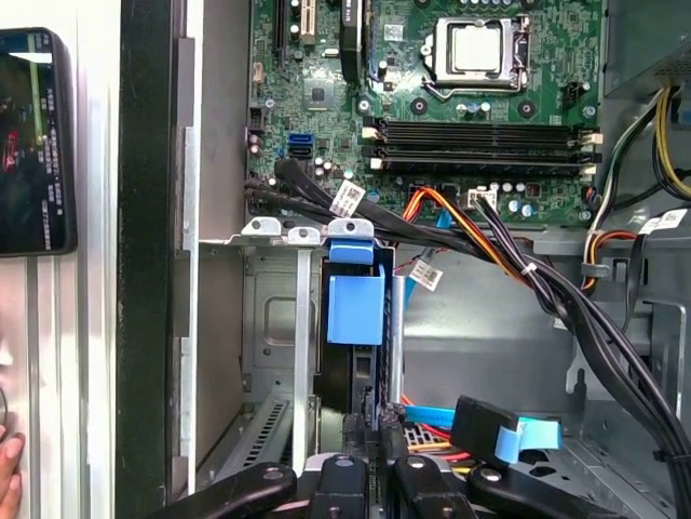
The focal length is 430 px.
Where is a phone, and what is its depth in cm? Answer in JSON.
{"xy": [32, 142], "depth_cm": 31.2}
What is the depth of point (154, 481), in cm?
15.0
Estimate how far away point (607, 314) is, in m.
0.23
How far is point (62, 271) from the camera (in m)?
0.33
